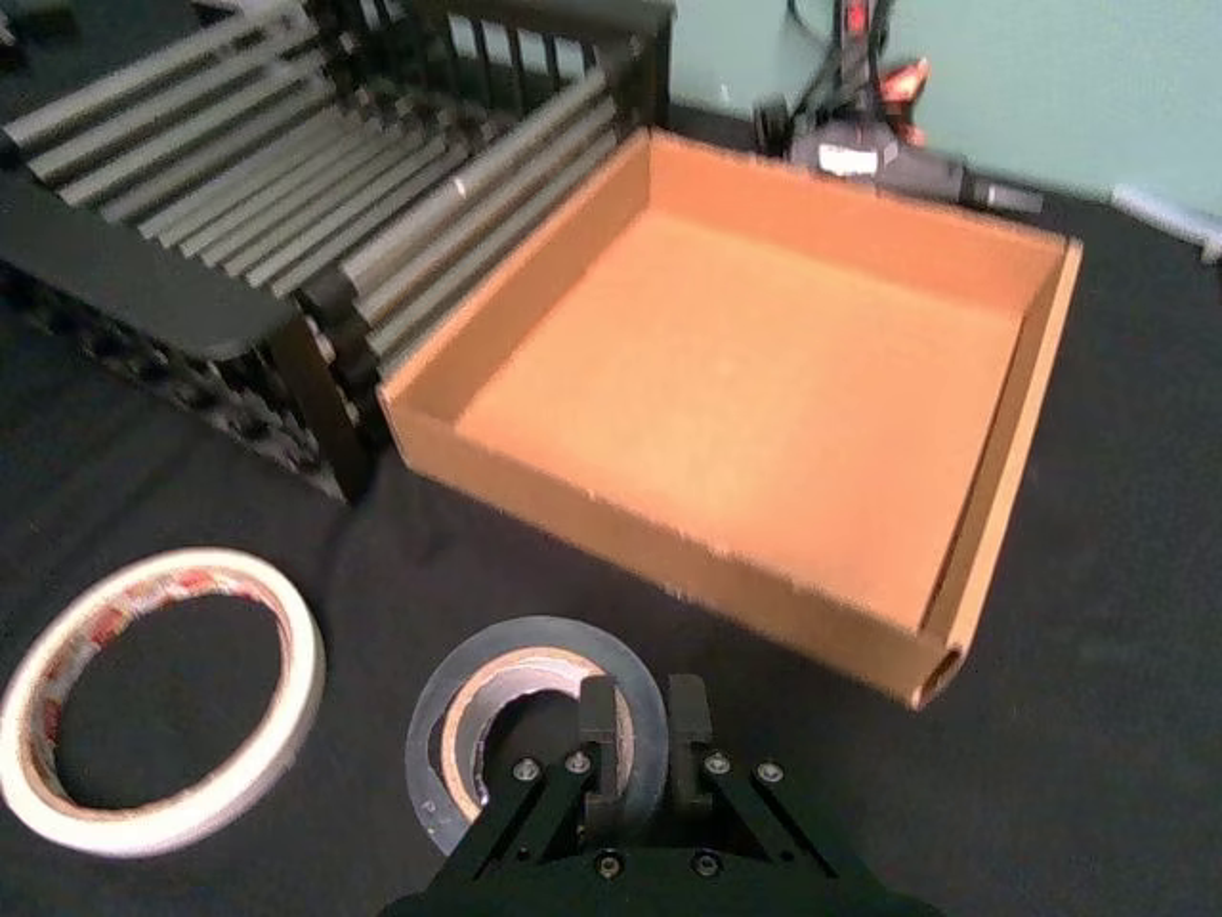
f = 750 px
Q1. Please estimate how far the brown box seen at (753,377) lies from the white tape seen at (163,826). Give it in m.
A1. 0.250 m

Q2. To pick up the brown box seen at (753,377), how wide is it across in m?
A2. 0.202 m

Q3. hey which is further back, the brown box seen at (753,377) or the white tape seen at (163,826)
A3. The brown box

